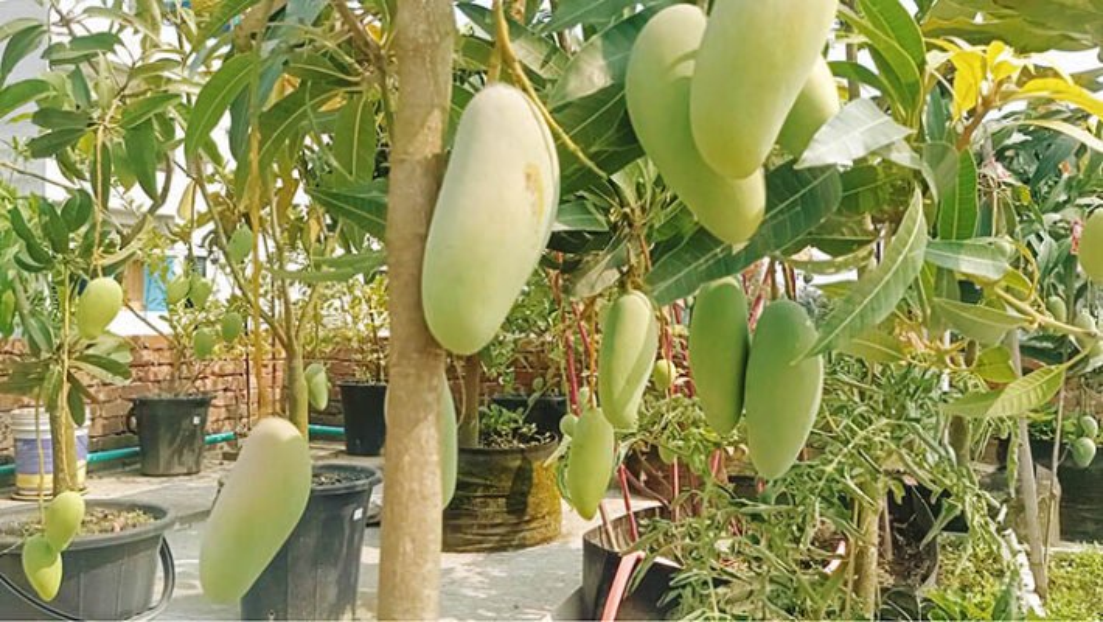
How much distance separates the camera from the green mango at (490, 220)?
103.4 centimetres
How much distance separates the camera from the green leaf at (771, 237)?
112.2 centimetres
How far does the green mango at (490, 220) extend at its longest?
18.2 centimetres
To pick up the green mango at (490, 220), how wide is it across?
7.8 centimetres
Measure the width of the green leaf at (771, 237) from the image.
5.8 centimetres
